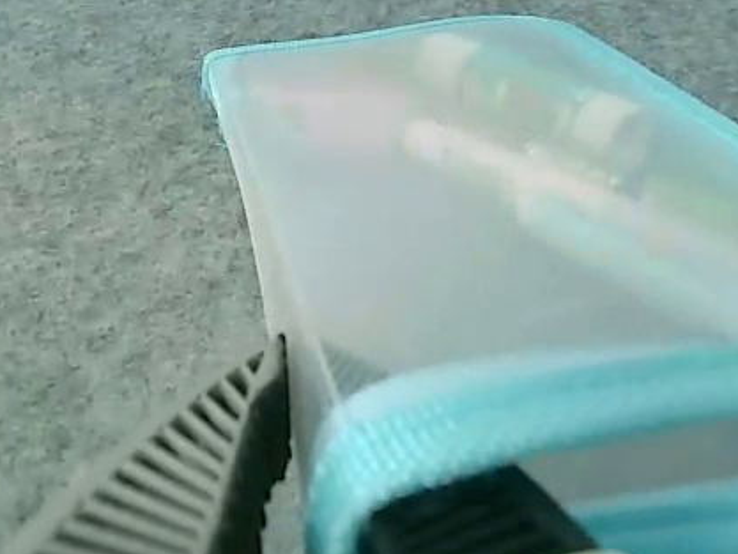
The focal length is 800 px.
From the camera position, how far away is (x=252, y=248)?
229 mm

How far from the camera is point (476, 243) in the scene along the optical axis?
0.203 metres

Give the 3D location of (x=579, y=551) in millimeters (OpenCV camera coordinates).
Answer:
(21, 28, 83)

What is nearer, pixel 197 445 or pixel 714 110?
pixel 197 445

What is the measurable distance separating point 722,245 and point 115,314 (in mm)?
161

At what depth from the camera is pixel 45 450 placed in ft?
0.672

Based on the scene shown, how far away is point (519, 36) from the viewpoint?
258mm

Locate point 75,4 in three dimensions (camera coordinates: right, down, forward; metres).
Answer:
(-0.112, -0.104, 0.301)

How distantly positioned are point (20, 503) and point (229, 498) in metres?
0.128

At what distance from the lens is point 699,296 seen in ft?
0.614

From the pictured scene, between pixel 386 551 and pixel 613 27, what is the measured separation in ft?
0.748

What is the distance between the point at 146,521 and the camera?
0.296 ft

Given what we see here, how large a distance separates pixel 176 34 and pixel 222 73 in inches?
1.29

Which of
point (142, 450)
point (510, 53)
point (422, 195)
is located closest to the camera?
point (142, 450)

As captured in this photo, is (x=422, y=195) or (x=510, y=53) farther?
(x=510, y=53)

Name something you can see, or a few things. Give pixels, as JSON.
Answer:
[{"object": "pouch", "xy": [395, 243]}]

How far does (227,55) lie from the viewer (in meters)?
0.274

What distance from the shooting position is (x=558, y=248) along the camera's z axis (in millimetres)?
203
